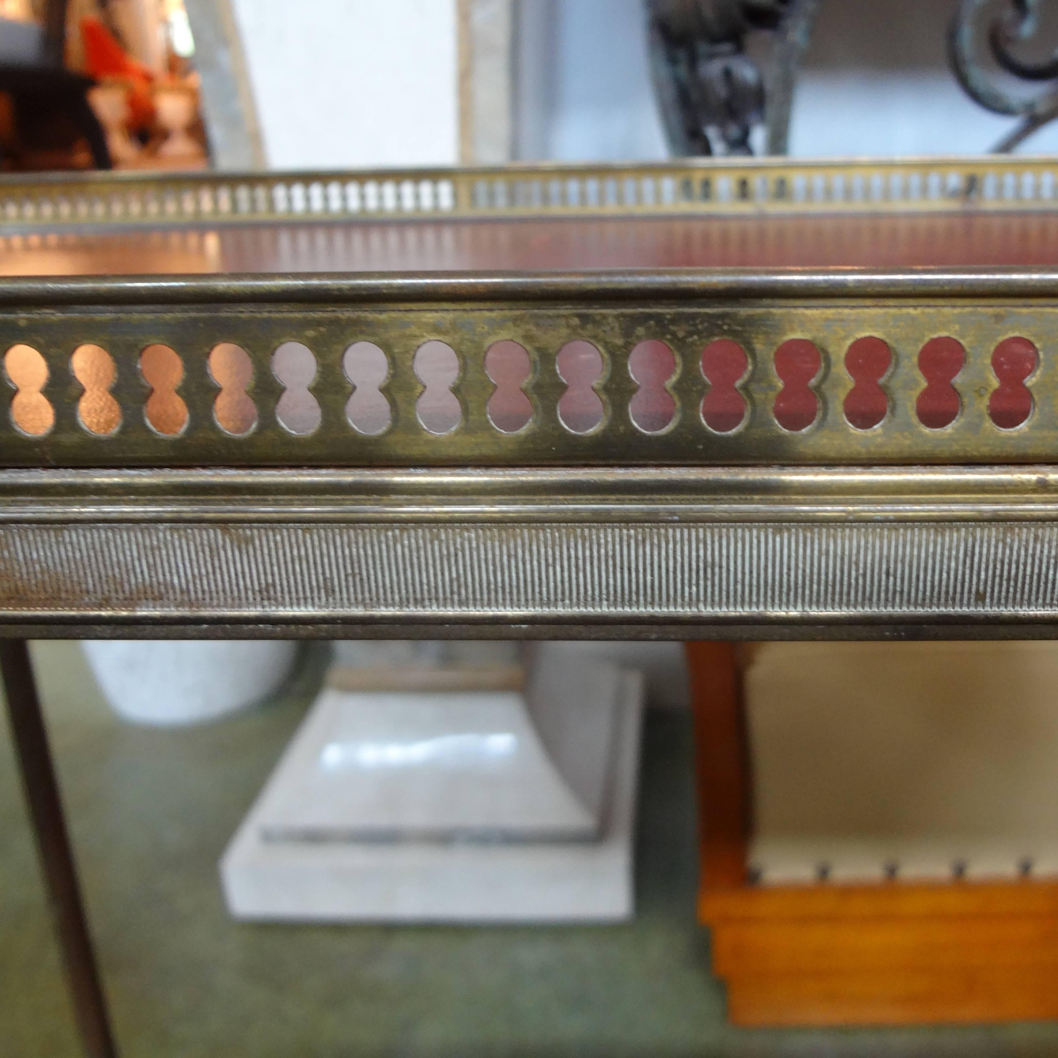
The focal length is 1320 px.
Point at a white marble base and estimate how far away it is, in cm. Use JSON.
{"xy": [425, 841], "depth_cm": 117.5}
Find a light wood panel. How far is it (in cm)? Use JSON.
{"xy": [1016, 939], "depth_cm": 103.4}
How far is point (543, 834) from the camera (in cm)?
116.6
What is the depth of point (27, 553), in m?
0.525
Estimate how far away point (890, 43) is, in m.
1.268
